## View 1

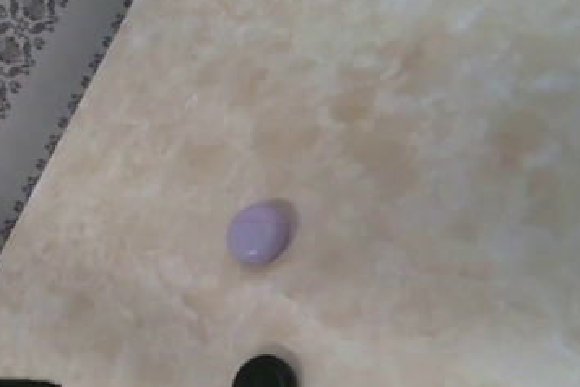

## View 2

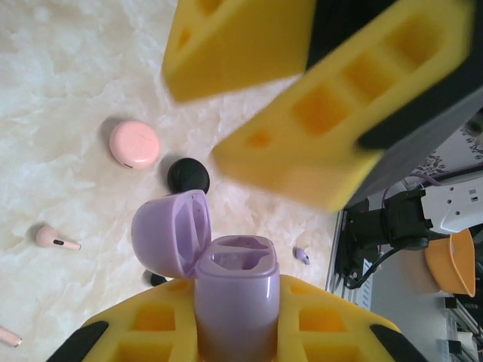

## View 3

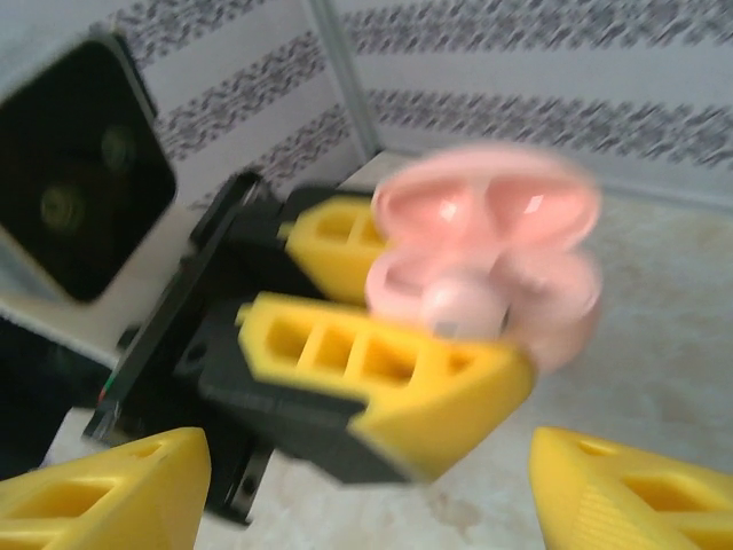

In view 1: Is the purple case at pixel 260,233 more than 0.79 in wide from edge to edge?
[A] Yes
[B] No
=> [A] Yes
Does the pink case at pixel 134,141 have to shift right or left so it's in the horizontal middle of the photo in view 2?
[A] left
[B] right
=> [B] right
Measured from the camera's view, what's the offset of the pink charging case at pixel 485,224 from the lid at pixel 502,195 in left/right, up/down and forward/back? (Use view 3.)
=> 0.1 in to the left, 0.2 in down, 0.2 in forward
